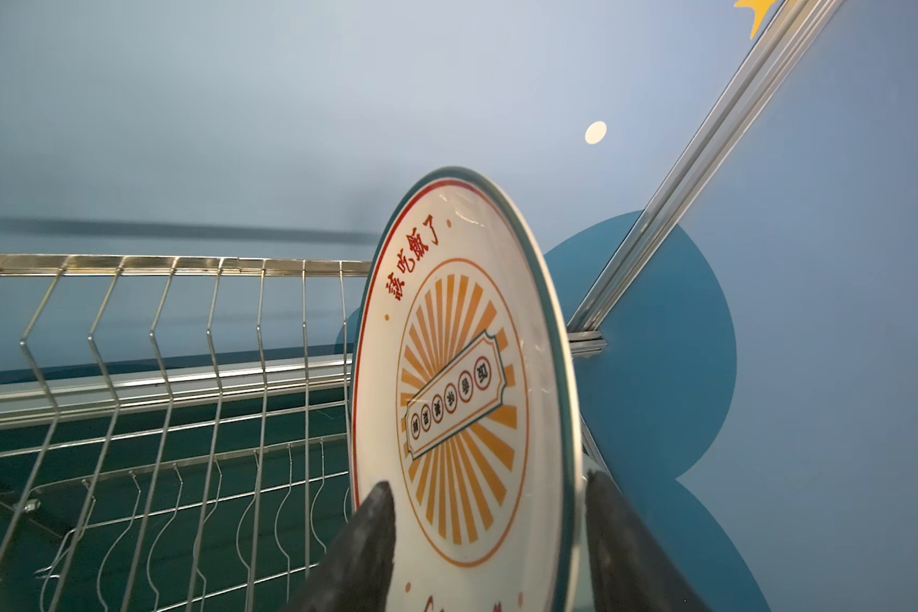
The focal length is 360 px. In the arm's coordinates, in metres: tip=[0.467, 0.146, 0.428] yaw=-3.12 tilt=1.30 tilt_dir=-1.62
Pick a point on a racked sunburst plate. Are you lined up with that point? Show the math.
Racked sunburst plate: pixel (462, 394)
Going straight down, the gripper lands at: (425, 584)
Offset right in the picture ≈ 0.000 m
Offset up in the picture ≈ 0.051 m
Picture right, in the arm's axes = (cos(yaw), sin(yaw)) = (cos(-3.12), sin(-3.12)) = (-1.000, -0.022)
Picture up, in the arm's axes = (-sin(yaw), cos(yaw)) = (0.022, -1.000)
Move = offset right · picture right + offset up · picture up = 0.000 · (-1.000, -0.022) + 0.051 · (0.022, -1.000) = (0.001, -0.051) m
Target = tip + move = (0.467, 0.146) + (0.001, -0.051) = (0.468, 0.095) m
Length of the move = √(0.001² + (-0.051)²) = 0.051 m
Lined up (within 0.02 m)? 0.051 ≥ 0.02, so no
